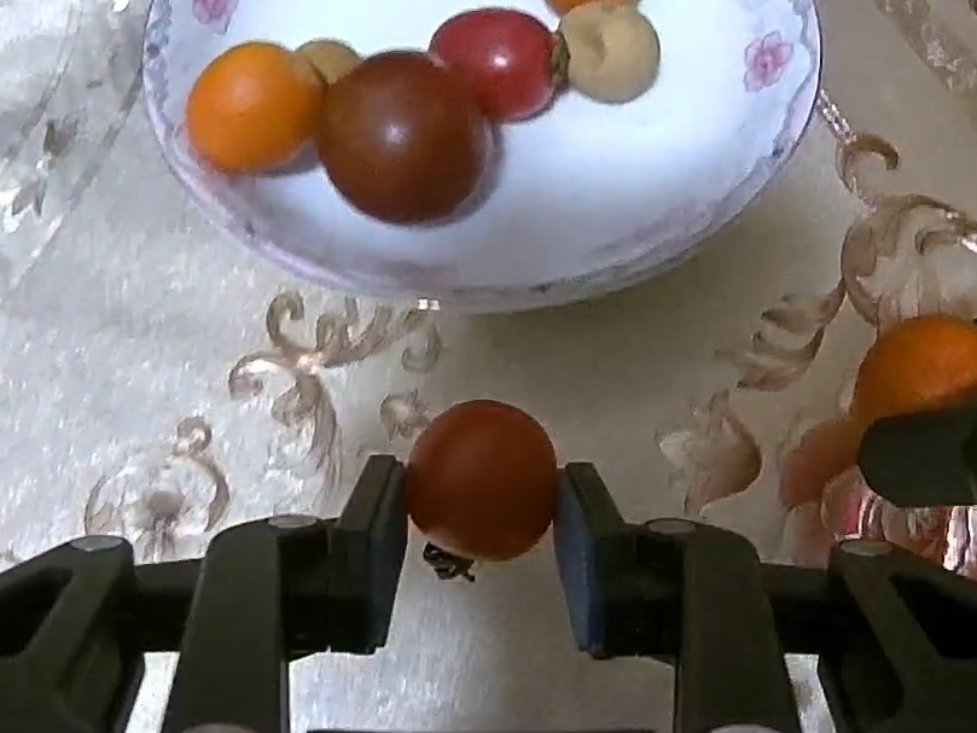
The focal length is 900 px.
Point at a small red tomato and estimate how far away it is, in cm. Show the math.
Location: (481, 480)
Endpoints: (471, 559), (493, 401)
Apparent size = sqrt((493 - 471)**2 + (559 - 401)**2) = 160 px
True size ~ 2.6 cm
Depth = focal length * true size / apparent size = 900 * 2.6 / 160 = 14.6 cm
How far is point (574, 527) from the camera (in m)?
0.123
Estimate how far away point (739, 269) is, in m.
0.229
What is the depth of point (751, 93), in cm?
22.9
